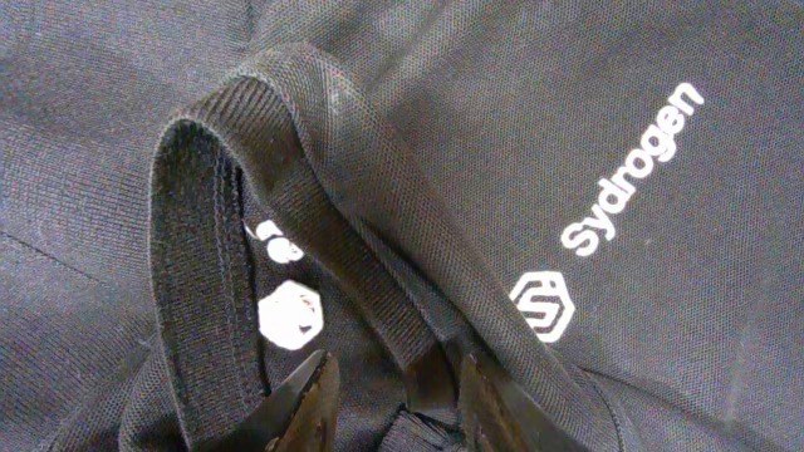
Tell me how to nudge the arm so it's aiming right at the grey garment at pixel (518, 88). No need to be exact.
Answer:
4 cm to the right and 6 cm up
How far should I advance the hand so its fingertips are level with the grey garment at pixel (518, 88)? No need to be exact.
Answer:
6 cm
